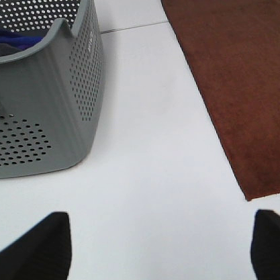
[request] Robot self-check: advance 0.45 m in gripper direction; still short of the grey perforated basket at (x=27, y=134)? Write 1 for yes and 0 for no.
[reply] 0
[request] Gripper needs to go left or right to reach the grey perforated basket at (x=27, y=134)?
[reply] left
